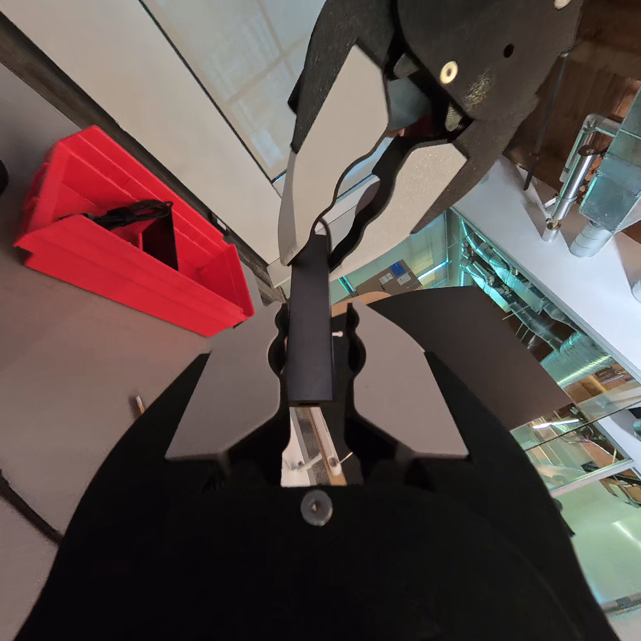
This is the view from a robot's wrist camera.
range to pixel <442, 99> - 0.11 metres
distance from camera to pixel <157, 105> - 2.14 metres
depth at pixel <275, 273> - 3.78 metres
far object pixel <292, 8> vs pixel <618, 391> - pixel <618, 391>
pixel <593, 109> depth estimate - 2.31 metres
estimated depth of pixel <333, 407> - 0.43 metres
3D dist pixel <333, 407> to pixel <157, 105> - 2.85 metres
